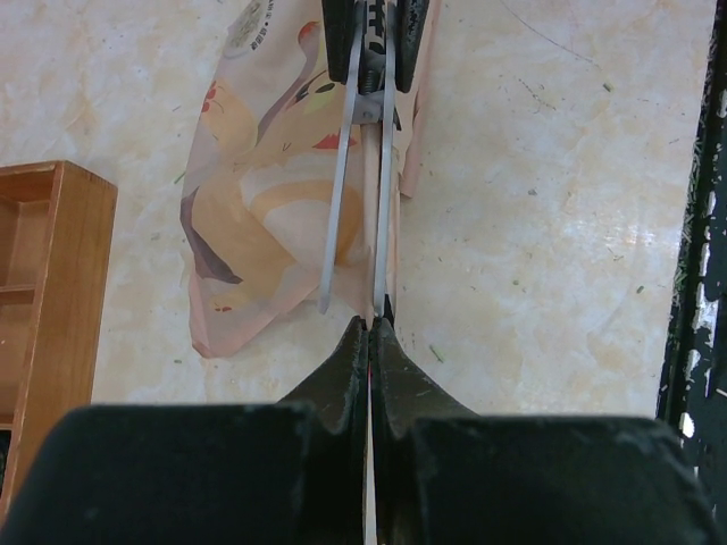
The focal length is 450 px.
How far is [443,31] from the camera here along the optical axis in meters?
0.313

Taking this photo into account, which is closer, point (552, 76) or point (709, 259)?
point (709, 259)

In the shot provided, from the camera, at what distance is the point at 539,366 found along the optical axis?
0.829 ft

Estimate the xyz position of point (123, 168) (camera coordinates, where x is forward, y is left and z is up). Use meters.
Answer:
(0.345, 0.193, 0.082)

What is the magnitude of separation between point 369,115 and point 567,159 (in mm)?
183

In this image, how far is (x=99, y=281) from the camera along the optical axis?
1.046 feet

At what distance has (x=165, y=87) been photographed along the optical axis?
354mm

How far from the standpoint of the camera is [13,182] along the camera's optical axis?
0.315 metres

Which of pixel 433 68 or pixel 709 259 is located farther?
pixel 433 68

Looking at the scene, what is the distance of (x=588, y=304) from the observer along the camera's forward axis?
25.4 centimetres

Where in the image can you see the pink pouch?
(256, 217)

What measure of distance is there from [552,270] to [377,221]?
0.167 m

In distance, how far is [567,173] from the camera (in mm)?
273

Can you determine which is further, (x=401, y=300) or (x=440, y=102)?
(x=440, y=102)

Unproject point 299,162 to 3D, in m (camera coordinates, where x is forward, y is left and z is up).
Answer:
(0.197, 0.031, 0.049)

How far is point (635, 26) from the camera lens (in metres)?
0.284

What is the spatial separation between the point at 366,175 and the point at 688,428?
0.221m

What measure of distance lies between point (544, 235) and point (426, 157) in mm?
91
